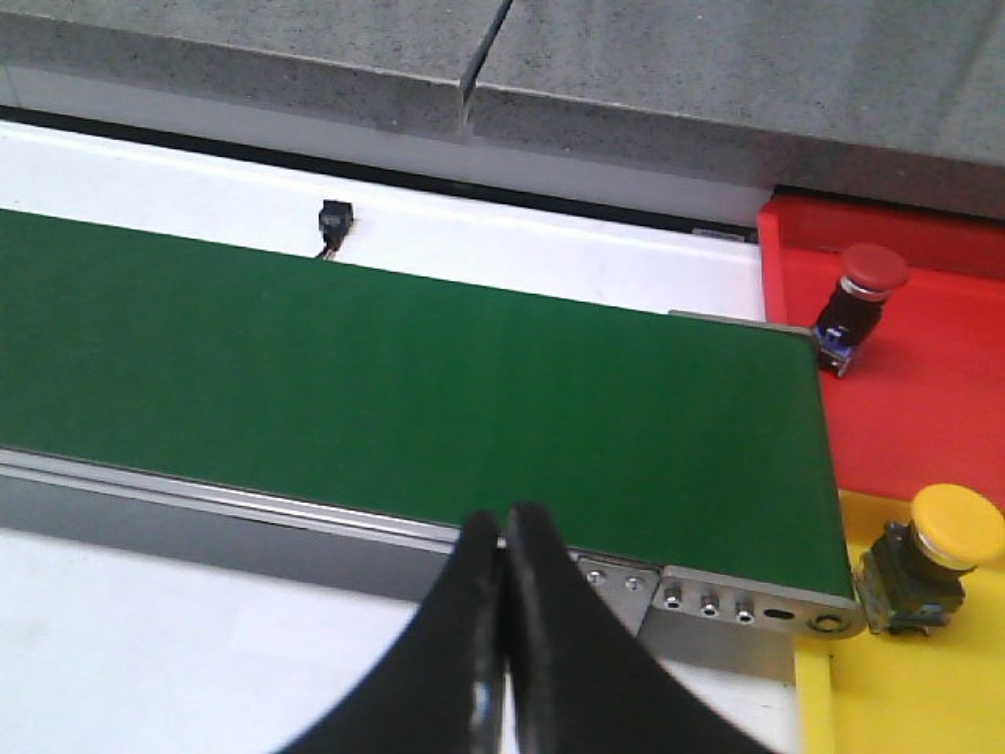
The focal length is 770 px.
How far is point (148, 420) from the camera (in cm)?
34.1
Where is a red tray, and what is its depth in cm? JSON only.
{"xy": [916, 412], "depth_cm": 46.7}
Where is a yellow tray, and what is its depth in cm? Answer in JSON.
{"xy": [891, 695], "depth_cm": 34.6}
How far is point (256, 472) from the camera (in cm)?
32.8
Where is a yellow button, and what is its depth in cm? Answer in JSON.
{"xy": [958, 519], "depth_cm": 32.3}
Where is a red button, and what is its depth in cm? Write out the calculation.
Location: (873, 267)
Opposite edges: (844, 267), (908, 267)
Span in pixels = 908 - 844 = 64 px
True span ≈ 3.5 cm
Depth = focal length · true span / span in pixels = 770 · 3.5 / 64 = 42.1 cm
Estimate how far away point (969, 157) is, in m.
0.491
